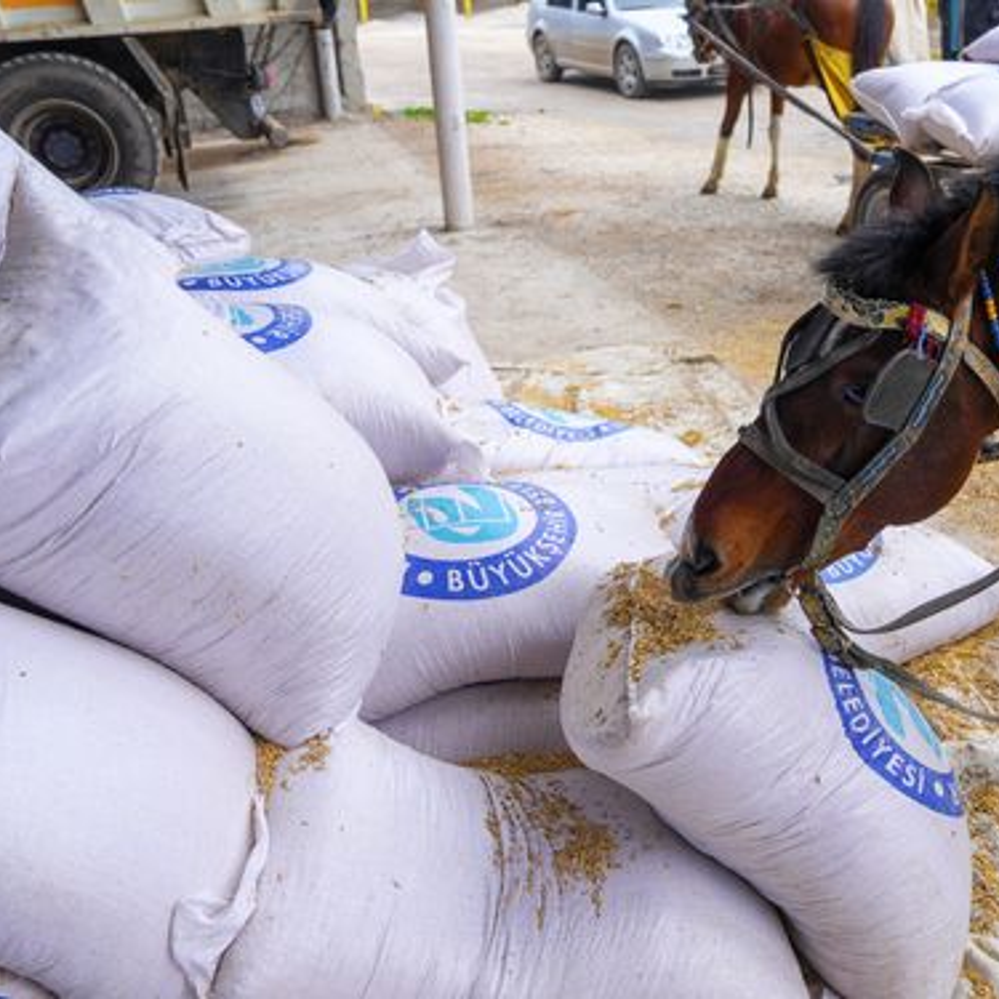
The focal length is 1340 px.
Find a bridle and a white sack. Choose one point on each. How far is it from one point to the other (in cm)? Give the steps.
Bridle: at (907, 424), depth ≈ 152.3 cm
White sack: at (502, 579), depth ≈ 189.8 cm
Gap in the image plane ≈ 54.5 cm
Depth gap = 189.8 − 152.3 = 37.5 cm
Distance = √(gap in the image plane² + depth gap²) = √(54.5² + 37.5²) = 66.2 cm
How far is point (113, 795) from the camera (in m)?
1.292
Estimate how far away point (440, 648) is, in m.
1.849
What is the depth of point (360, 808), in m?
1.514
